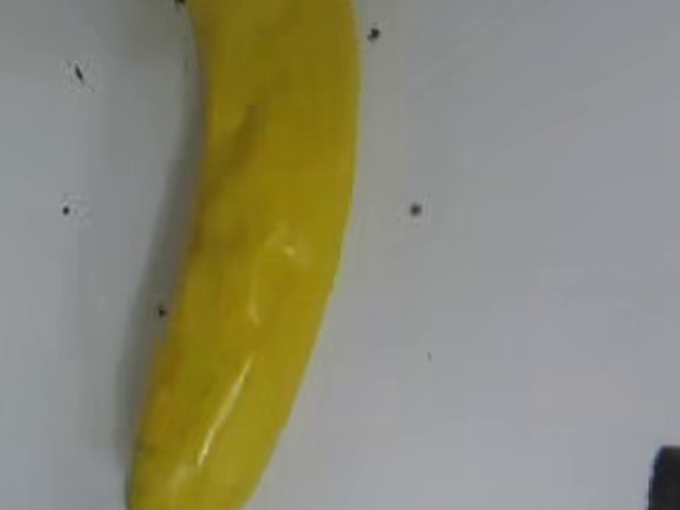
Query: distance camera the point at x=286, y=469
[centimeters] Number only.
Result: 29.1
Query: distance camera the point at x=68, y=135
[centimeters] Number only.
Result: 27.4
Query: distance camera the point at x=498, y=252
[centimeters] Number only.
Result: 29.3
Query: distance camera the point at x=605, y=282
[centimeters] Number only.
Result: 29.7
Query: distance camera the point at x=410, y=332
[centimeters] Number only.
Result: 29.1
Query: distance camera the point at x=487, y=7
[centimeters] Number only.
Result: 28.6
